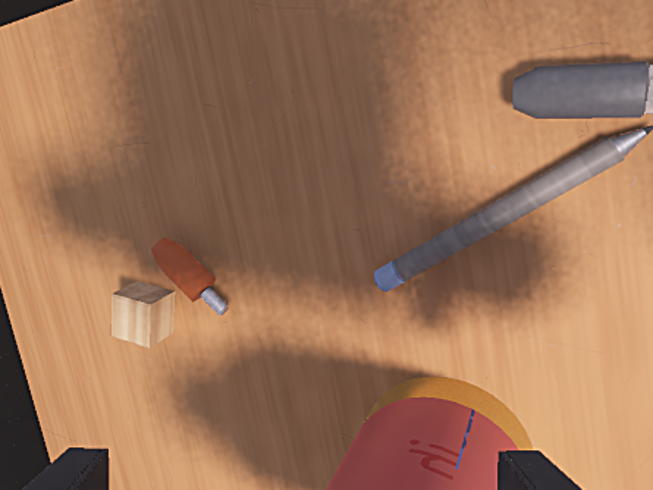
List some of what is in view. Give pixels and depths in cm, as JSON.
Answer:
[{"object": "block", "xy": [143, 314], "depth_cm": 22.3}, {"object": "pen", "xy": [511, 207], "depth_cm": 18.0}, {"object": "plug", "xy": [188, 273], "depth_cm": 22.0}]

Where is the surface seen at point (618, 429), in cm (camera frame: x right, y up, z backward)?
(8.7, -5.5, -19.3)

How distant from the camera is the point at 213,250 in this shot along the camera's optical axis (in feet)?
0.744

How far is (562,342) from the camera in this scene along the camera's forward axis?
192 mm

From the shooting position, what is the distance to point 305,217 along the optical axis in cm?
21.1

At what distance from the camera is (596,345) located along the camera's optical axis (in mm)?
189

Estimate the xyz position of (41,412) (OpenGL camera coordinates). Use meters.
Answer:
(-0.131, -0.077, -0.280)

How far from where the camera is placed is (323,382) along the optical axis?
0.224 meters

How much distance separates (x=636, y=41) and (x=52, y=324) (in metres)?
0.238

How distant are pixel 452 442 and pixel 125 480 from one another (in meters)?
0.166

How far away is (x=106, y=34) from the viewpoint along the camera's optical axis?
22.0cm

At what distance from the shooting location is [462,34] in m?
0.180

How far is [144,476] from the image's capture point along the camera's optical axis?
10.51 inches
